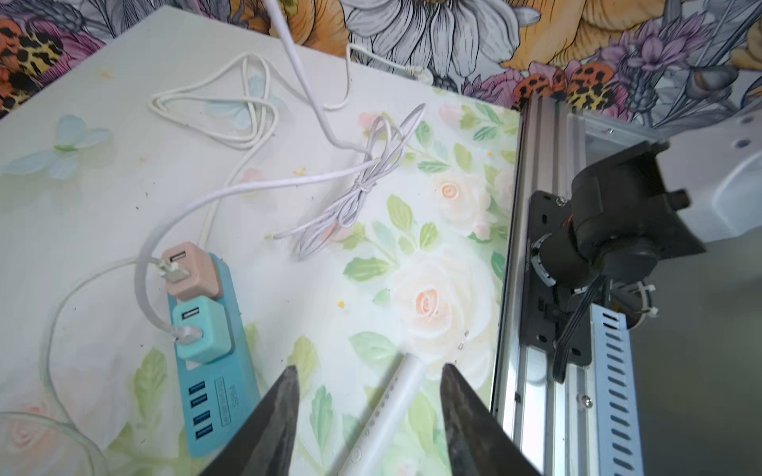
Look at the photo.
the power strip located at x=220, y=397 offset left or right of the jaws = Left by 12.6 cm
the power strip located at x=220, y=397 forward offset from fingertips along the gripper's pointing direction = 7.7 cm
